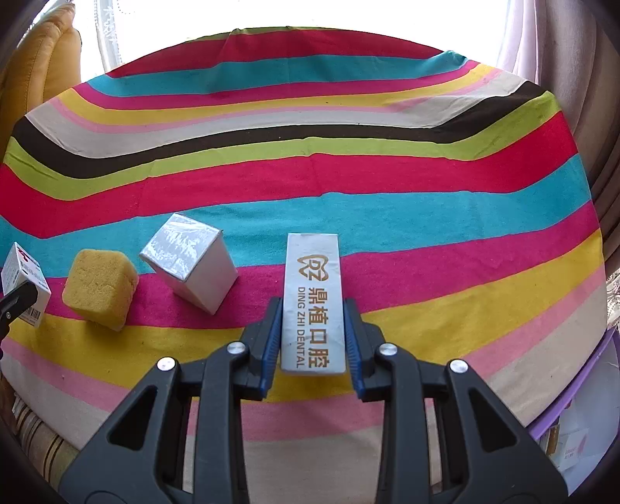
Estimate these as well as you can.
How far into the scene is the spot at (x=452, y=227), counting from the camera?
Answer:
Maybe 18.4 cm.
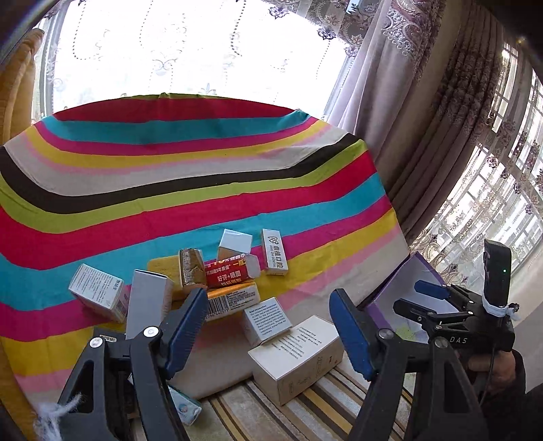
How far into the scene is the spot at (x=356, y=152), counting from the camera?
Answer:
Maybe 52.6 cm.
